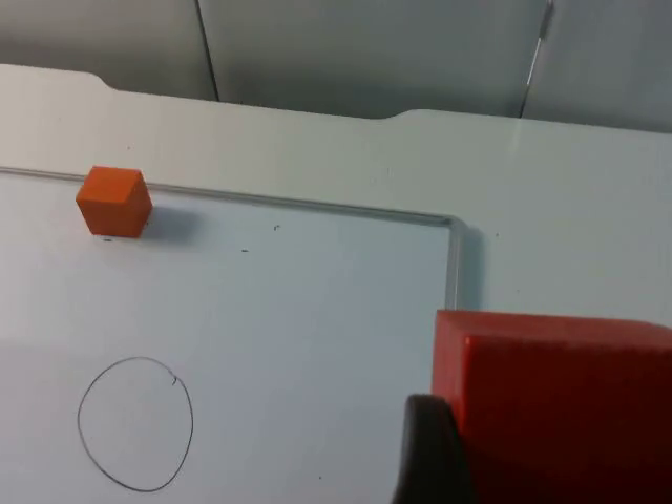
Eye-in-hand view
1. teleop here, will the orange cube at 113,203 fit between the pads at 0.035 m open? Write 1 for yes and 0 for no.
0
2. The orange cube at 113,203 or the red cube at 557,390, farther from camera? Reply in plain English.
Of the orange cube at 113,203 and the red cube at 557,390, the one sitting further away is the orange cube.
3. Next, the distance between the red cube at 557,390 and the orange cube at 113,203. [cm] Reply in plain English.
The real-world distance between the red cube at 557,390 and the orange cube at 113,203 is approximately 56.6 cm.
